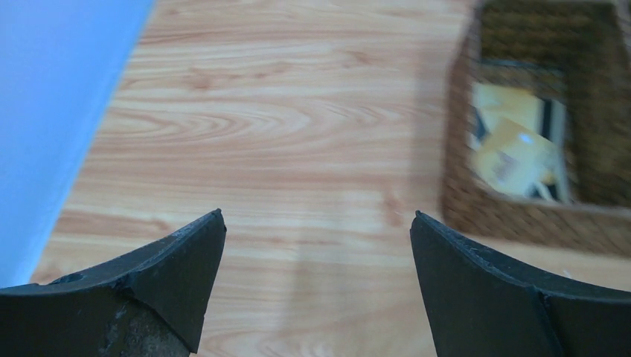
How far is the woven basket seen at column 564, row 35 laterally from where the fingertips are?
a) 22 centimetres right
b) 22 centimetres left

a

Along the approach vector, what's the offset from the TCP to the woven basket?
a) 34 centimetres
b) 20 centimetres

b

